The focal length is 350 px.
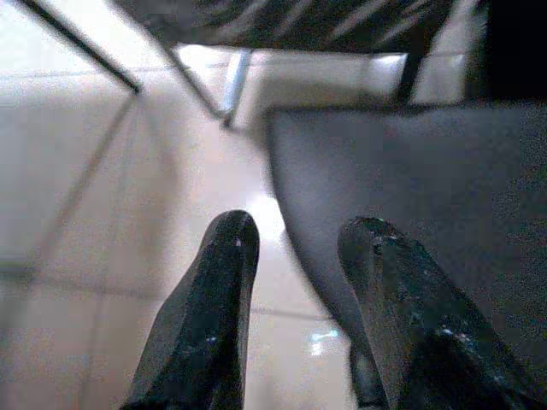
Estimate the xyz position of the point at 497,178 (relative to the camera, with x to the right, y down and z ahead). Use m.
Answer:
(0.222, -0.023, 0.345)

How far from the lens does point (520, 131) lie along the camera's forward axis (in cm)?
34.5

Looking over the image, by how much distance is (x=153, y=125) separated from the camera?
84.5cm

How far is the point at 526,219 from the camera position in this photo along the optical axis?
333 mm

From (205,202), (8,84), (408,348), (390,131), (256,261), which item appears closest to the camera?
(408,348)

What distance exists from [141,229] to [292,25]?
0.59 m

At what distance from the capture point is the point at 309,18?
380 millimetres

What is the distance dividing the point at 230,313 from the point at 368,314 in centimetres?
4.0

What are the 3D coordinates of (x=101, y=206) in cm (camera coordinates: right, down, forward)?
(-42.4, 1.1, 84.0)

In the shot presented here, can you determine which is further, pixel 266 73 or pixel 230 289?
pixel 266 73

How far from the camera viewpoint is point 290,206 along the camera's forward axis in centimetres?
40.4

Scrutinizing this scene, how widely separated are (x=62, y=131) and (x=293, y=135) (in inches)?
29.79

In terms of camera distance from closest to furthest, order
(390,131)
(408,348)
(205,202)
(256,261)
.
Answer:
(408,348)
(256,261)
(390,131)
(205,202)

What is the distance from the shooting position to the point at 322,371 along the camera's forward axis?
2.100 feet

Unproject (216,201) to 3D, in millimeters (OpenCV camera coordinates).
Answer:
(-131, -1, 777)

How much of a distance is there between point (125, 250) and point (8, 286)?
13.29 inches

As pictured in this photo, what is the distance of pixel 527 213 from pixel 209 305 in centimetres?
37.3

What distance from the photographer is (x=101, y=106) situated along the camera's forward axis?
34.73 inches

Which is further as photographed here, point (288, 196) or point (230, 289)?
point (288, 196)

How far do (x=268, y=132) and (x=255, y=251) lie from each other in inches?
13.79

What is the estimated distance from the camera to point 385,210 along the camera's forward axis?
0.37 meters

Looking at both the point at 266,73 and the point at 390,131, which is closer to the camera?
the point at 390,131

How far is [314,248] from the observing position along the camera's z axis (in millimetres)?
388
